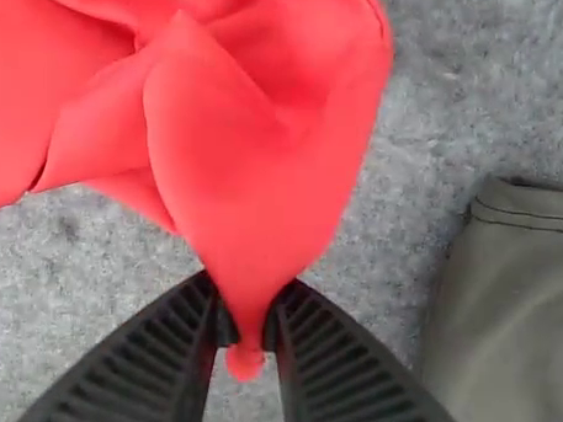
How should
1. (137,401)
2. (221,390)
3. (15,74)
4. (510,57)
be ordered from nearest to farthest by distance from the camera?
1. (137,401)
2. (15,74)
3. (510,57)
4. (221,390)

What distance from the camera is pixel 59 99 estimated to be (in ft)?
0.630

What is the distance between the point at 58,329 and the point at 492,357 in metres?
0.193

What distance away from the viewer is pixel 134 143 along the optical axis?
18.4 centimetres

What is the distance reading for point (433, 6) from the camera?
8.49 inches

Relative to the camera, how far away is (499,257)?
0.220 meters

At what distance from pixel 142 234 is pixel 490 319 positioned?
150 mm

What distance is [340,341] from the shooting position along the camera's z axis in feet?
0.354

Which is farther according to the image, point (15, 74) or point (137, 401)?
point (15, 74)

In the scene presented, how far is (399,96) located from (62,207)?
0.149 m

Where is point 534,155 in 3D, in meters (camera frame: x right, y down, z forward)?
(0.108, -0.024, 0.236)

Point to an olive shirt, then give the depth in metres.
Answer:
(554, 310), 0.232 metres

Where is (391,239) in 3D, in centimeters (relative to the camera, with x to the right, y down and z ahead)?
(4.9, 1.3, 24.7)

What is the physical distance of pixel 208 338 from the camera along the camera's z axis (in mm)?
116

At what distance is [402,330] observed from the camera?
26.3cm

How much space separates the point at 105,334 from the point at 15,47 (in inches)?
5.21

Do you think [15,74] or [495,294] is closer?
[15,74]

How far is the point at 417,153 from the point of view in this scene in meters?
0.234
